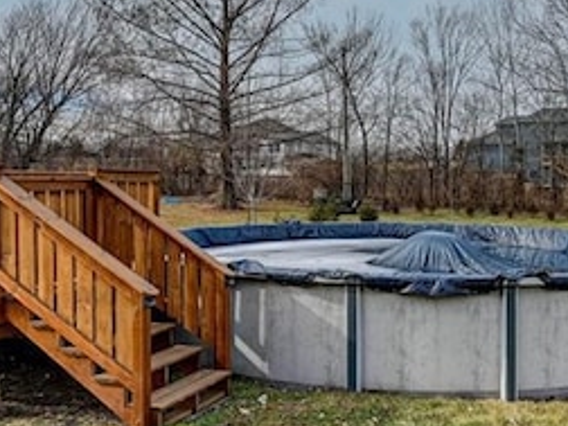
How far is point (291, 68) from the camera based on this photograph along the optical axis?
74.0 ft

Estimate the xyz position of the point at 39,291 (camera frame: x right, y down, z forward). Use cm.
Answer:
(-151, 50, 522)

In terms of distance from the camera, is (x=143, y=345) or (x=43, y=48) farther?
(x=43, y=48)

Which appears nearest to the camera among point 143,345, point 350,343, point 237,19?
point 143,345

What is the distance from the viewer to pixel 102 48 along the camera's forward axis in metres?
23.3

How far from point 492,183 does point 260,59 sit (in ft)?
27.4

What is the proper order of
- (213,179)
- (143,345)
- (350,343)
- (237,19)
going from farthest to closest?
(213,179) > (237,19) > (350,343) > (143,345)

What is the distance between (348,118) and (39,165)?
9993 millimetres

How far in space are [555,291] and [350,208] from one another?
53.8ft

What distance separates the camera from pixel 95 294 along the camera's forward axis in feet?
16.5

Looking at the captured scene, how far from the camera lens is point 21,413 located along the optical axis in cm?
555

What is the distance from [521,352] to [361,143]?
75.2ft

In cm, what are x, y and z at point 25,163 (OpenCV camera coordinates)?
(-760, -147, 2510)

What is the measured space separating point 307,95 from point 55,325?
18.0 m

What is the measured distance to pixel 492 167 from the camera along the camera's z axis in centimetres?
2707

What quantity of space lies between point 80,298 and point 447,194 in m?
20.9

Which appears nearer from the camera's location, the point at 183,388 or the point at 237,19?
the point at 183,388

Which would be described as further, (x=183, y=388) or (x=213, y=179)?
(x=213, y=179)

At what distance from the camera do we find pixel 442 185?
2575cm

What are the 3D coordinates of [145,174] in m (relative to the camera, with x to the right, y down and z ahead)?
(-1.18, -0.33, 7.14)

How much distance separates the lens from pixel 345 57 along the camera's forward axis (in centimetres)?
2714

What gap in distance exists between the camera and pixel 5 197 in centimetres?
530

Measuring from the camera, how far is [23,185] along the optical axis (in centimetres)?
581
